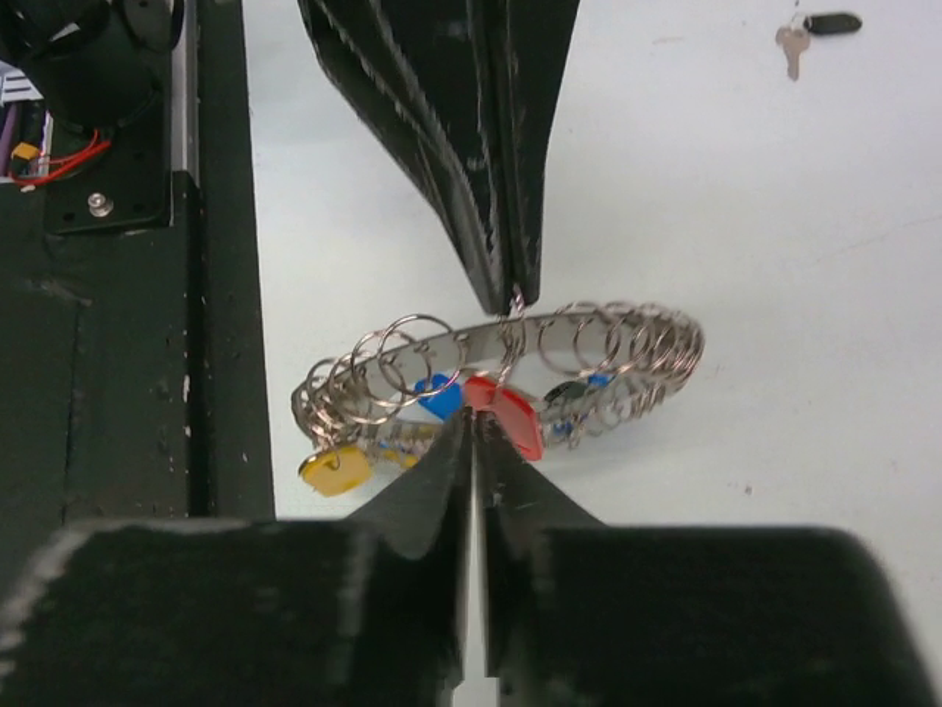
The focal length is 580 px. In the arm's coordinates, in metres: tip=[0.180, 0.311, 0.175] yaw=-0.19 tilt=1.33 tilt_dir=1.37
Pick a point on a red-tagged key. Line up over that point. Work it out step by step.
Red-tagged key: pixel (511, 408)
Where the gripper would land: (459, 522)
Error right in the image: about 0.011 m
Error up in the image: about 0.006 m
Image right, in the arm's axes = (cos(yaw), sin(yaw)) = (cos(-0.19), sin(-0.19)) = (0.982, -0.189)
Image up, in the arm's axes = (-sin(yaw), cos(yaw)) = (0.189, 0.982)
Move = error right * image right + error up * image up = 0.011 * (0.982, -0.189) + 0.006 * (0.189, 0.982) = (0.012, 0.004) m
Target = tip + move = (0.180, 0.311) + (0.012, 0.004) = (0.192, 0.315) m
Length of the move = sqrt(0.012^2 + 0.004^2) = 0.013 m
Lined up before moving (within 0.02 m)? 0.013 < 0.02, so yes
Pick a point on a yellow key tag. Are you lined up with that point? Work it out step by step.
Yellow key tag: pixel (334, 472)
Where the gripper would land: (459, 522)
Error right in the image: about -0.047 m
Error up in the image: about 0.002 m
Image right, in the arm's axes = (cos(yaw), sin(yaw)) = (cos(-0.19), sin(-0.19)) = (0.982, -0.189)
Image up, in the arm's axes = (-sin(yaw), cos(yaw)) = (0.189, 0.982)
Move = error right * image right + error up * image up = -0.047 * (0.982, -0.189) + 0.002 * (0.189, 0.982) = (-0.046, 0.011) m
Target = tip + move = (0.180, 0.311) + (-0.046, 0.011) = (0.134, 0.322) m
Length of the move = sqrt((-0.046)^2 + 0.011^2) = 0.047 m
Lined up (within 0.02 m)? 0.047 >= 0.02, so no
